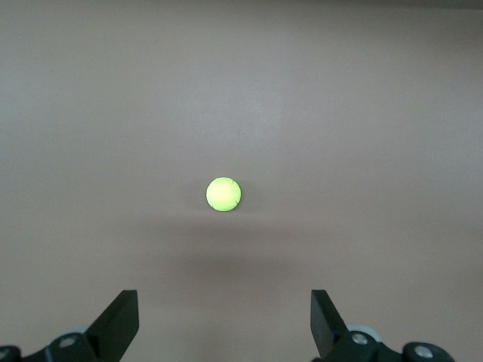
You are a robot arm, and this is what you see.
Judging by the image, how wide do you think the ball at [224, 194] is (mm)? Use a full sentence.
Width-wise, the ball at [224, 194] comes in at 66 millimetres.
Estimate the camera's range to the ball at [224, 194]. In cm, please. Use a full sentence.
Along the camera's viewing axis, the ball at [224, 194] is 55.0 centimetres out.
